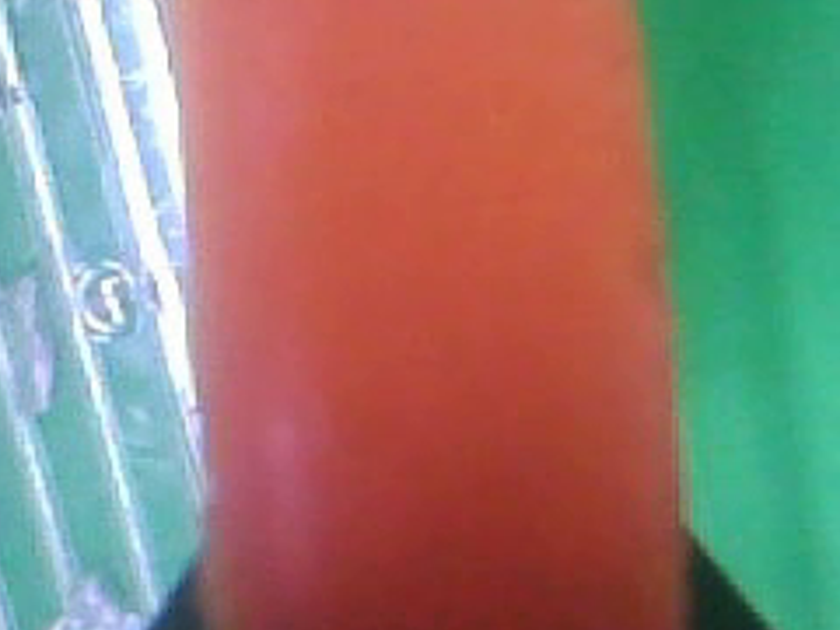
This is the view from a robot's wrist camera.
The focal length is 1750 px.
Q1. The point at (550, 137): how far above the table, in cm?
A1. 14 cm

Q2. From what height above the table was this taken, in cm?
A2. 20 cm

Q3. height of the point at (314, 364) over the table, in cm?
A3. 14 cm

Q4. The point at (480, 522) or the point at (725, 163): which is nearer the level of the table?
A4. the point at (725, 163)

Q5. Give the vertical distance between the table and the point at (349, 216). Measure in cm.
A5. 14 cm

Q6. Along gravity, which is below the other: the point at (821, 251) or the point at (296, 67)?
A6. the point at (821, 251)

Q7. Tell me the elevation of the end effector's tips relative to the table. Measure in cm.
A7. 10 cm

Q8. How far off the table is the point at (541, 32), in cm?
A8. 13 cm

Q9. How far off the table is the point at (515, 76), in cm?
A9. 14 cm

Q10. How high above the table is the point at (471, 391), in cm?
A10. 14 cm

